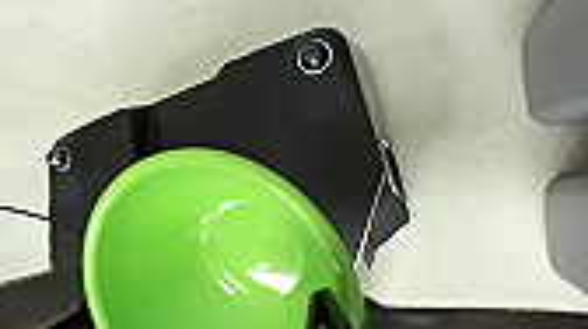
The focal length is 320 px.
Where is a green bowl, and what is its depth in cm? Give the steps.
Location: (218, 246)
Endpoints: (85, 239), (337, 239)
Span in pixels = 337 − 85 = 252 px
Physical span ≈ 12.0 cm
Depth = focal length × physical span ÷ span in pixels = 320 × 12.0 ÷ 252 = 15.2 cm
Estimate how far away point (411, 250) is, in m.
0.694
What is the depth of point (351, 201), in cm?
43.2
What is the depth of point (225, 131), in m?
0.518
